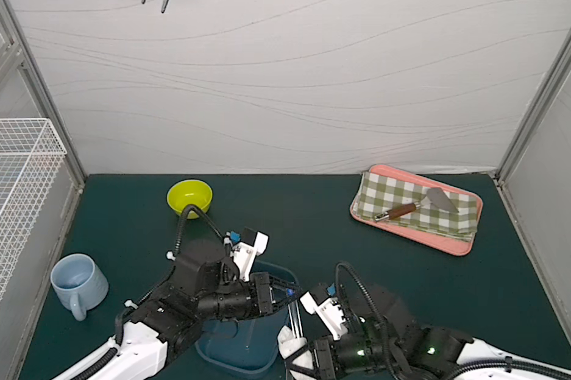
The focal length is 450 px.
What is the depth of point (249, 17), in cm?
92.6
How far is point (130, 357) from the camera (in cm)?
53.0
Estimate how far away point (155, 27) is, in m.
0.943
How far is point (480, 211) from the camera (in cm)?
114.2
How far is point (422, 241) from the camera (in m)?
1.097
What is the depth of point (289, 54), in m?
0.995
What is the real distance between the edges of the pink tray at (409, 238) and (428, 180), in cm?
18.5
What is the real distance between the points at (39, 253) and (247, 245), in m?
0.640
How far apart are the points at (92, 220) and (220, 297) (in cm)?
63.0
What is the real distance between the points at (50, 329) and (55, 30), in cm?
64.1
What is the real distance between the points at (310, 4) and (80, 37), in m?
0.494
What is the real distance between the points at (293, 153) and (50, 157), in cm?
61.4
